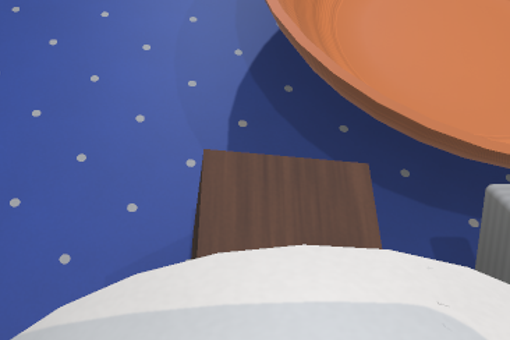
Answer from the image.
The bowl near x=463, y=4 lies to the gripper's right.
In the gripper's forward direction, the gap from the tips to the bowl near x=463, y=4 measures 9.9cm.
